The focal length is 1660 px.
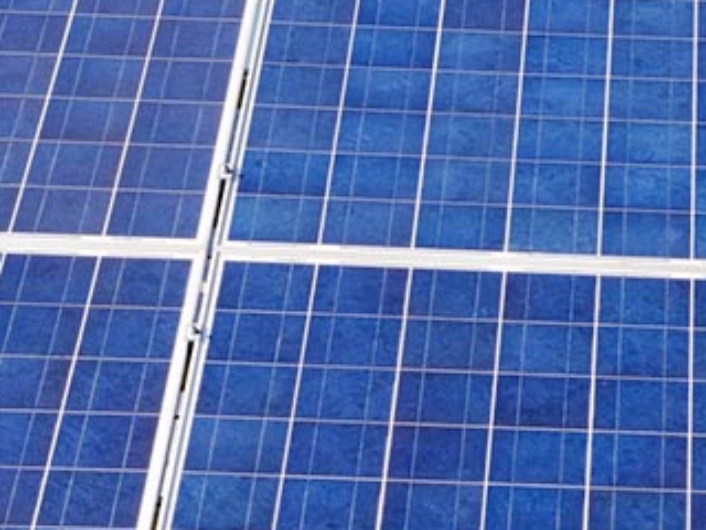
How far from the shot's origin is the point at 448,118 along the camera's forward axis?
8.68m

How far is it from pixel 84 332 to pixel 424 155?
1864 mm

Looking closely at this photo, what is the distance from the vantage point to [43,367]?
7.91m

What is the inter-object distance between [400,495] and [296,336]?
3.26 ft

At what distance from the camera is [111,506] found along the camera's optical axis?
7342 millimetres

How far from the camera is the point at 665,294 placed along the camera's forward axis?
7.72 m

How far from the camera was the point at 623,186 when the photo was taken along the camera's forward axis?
8.18 m

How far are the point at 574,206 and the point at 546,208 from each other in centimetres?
14

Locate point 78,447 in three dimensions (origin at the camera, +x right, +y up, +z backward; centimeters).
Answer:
(-118, -80, -758)

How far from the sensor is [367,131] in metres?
8.64

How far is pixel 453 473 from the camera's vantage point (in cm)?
725

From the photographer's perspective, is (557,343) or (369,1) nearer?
(557,343)

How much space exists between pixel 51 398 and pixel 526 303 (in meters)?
2.17

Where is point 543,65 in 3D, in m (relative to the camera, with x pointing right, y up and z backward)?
(1.01, 1.07, -8.84)

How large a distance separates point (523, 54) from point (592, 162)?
925 millimetres

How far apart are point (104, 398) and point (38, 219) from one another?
122 cm

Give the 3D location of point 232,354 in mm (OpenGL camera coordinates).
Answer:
(-536, -409, -7816)

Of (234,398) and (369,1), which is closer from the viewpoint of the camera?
(234,398)

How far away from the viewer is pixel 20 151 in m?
8.82

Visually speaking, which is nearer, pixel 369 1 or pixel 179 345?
pixel 179 345

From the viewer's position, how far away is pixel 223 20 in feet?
30.5
